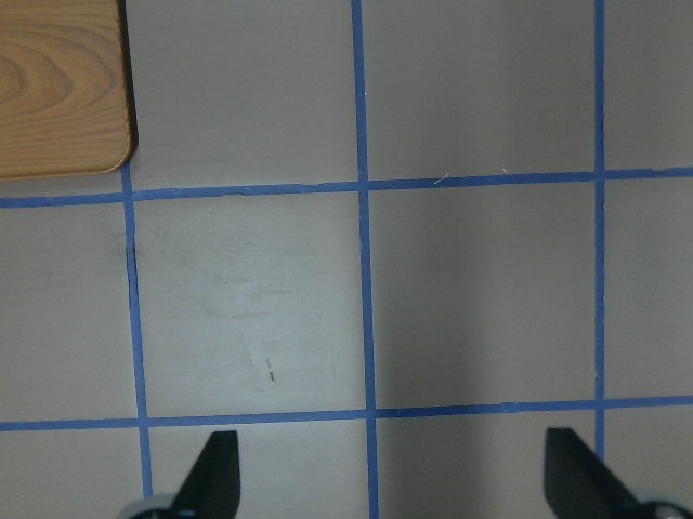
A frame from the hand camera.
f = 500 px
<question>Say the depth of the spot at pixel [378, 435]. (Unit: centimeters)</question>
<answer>53.2 cm</answer>
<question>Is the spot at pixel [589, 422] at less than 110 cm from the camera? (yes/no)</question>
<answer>Yes</answer>
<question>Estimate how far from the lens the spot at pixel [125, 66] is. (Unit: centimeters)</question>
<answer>50.3 cm</answer>
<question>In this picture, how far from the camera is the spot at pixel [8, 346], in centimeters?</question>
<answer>52.7 cm</answer>
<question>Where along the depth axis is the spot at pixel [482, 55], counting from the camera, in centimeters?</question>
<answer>50.3 cm</answer>
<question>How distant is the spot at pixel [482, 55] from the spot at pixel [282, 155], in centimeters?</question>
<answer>22.5 cm</answer>
